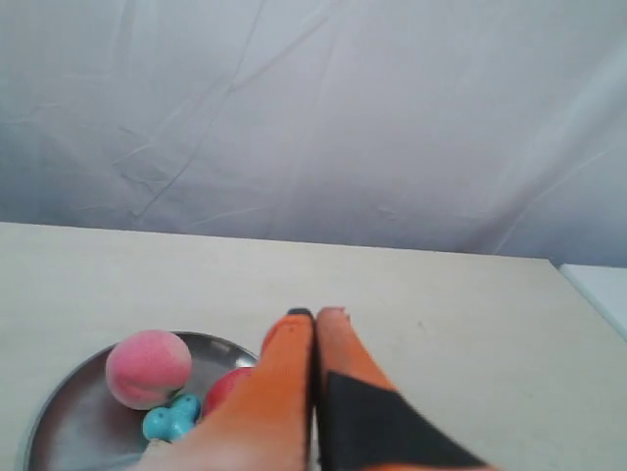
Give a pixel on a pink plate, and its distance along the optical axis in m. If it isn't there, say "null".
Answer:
null
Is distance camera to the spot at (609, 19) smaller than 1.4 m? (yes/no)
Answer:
Yes
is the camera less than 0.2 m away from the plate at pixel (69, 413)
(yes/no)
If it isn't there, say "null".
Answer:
No
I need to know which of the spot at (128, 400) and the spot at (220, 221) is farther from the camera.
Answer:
The more distant is the spot at (220, 221).
